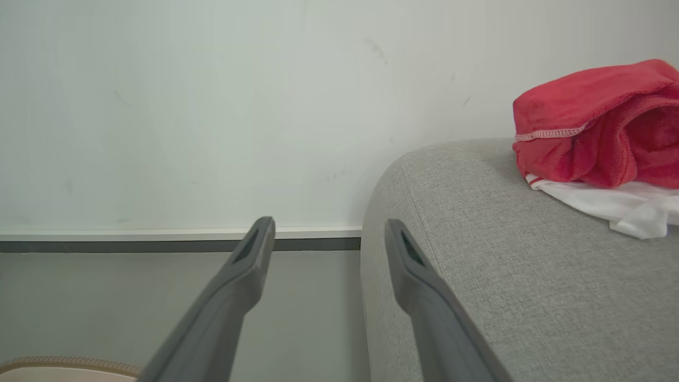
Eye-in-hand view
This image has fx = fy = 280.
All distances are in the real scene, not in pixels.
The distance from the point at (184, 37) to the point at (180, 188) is 28.5 cm.
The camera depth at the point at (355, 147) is 52.5 cm.
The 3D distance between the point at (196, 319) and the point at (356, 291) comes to 54.4 cm.
